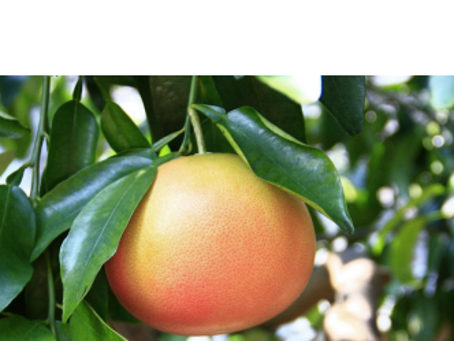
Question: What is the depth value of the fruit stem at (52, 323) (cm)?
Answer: 68.7 centimeters.

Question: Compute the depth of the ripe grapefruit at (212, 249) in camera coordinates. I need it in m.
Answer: 0.649 meters.

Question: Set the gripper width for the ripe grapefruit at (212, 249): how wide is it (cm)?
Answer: 12.0 centimeters.

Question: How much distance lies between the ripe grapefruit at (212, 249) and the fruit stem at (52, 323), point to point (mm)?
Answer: 109 millimeters.

